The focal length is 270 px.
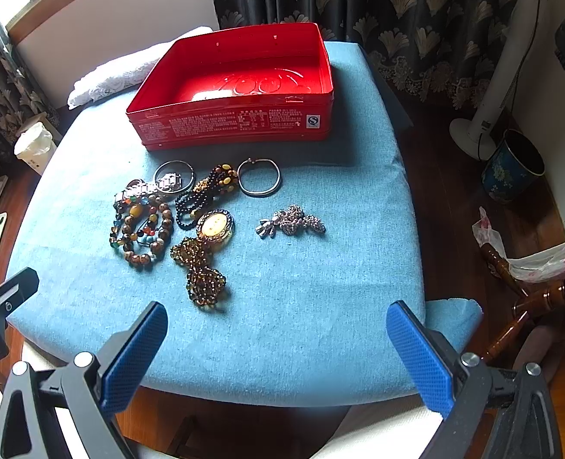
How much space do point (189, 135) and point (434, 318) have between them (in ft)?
1.26

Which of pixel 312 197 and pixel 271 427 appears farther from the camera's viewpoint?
pixel 271 427

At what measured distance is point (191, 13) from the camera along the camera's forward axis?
0.78 m

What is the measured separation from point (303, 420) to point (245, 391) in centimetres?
54.3

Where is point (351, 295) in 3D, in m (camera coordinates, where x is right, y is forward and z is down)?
(0.059, 0.216, 0.056)

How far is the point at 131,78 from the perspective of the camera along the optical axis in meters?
0.39

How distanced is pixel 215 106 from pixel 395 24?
0.98 m

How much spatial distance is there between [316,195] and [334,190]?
0.065ft

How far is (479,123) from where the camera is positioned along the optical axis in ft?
2.77

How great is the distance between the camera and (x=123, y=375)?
0.07 meters

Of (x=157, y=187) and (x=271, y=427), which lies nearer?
(x=157, y=187)

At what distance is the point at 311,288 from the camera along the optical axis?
8.76 inches

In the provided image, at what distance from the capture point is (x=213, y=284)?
218 millimetres

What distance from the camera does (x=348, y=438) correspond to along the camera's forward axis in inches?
8.11

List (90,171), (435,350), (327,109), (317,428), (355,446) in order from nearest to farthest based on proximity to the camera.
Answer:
(435,350) < (355,446) < (327,109) < (90,171) < (317,428)

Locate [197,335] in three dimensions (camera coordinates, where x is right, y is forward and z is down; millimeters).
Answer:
(-73, 207, 91)

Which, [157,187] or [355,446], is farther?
[157,187]

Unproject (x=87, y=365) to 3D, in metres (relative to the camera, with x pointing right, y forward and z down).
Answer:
(-0.059, 0.057, 0.042)

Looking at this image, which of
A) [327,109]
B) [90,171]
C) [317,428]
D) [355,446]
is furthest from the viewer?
[317,428]

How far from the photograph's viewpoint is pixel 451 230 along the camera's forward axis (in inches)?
31.04

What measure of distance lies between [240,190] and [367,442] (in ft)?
0.94

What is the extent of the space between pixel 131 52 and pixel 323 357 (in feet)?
4.75

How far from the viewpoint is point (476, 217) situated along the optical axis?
795 millimetres
